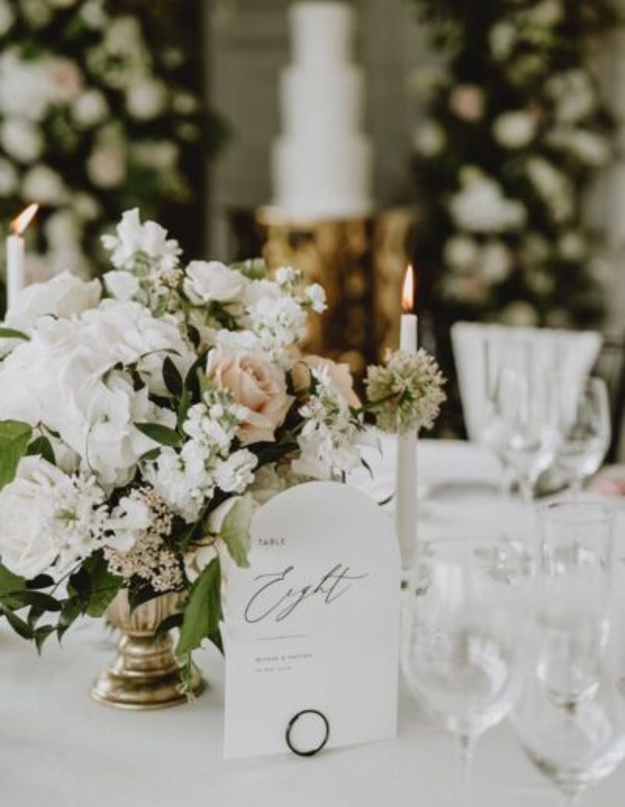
the white tapered candle near (405,444) max extent (metres) = 0.23
the table number card near (314,626) max extent (metres) = 0.18
the green leaf near (200,610) max extent (metres) = 0.07
the table number card near (314,626) measured width (metres) = 0.12
the stemmed glass near (527,421) vs the gold footed vase near (142,659) closest = gold footed vase
camera-nearest of the white tapered candle near (405,444) and the green leaf near (200,610) = green leaf
